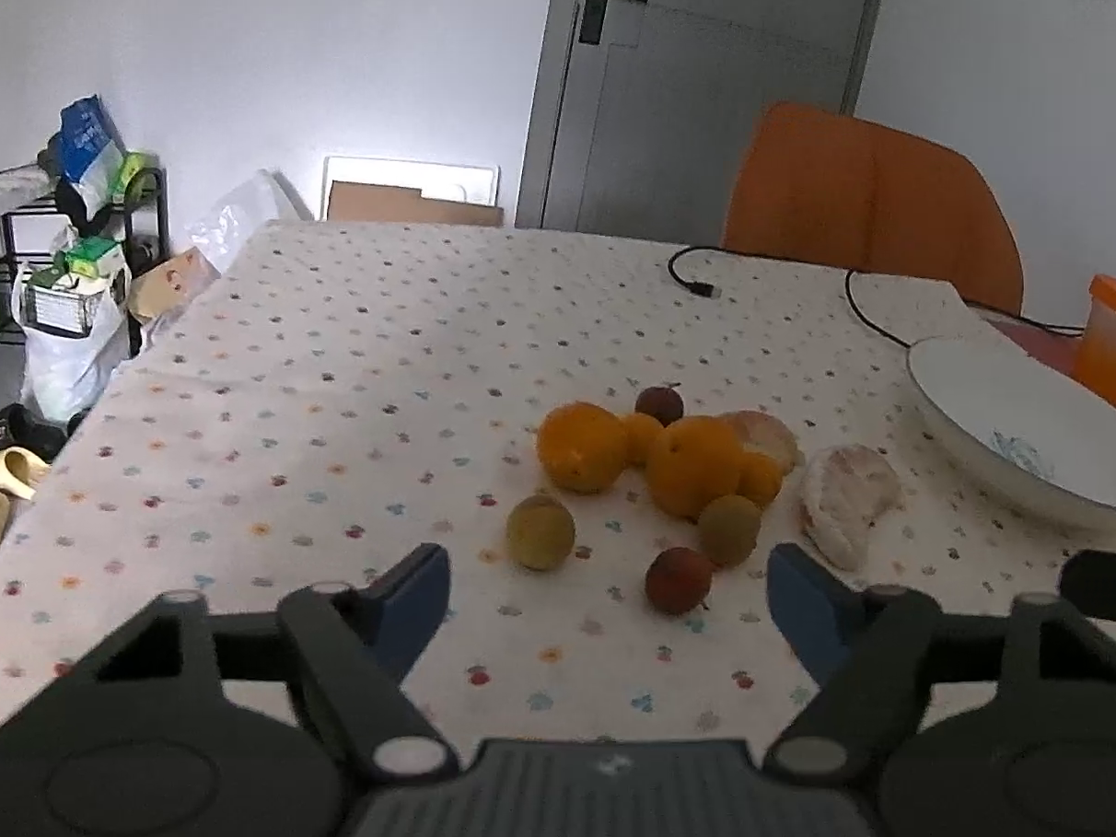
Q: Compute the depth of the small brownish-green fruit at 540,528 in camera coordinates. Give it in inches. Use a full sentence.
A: The small brownish-green fruit at 540,528 is at a depth of 9.7 in.
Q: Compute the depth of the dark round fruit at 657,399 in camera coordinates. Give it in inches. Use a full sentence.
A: The dark round fruit at 657,399 is at a depth of 13.7 in.
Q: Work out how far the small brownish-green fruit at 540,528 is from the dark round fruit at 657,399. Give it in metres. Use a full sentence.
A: The actual distance between the small brownish-green fruit at 540,528 and the dark round fruit at 657,399 is close to 0.123 m.
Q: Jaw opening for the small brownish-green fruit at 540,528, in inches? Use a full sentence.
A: The small brownish-green fruit at 540,528 measures 1.0 in across.
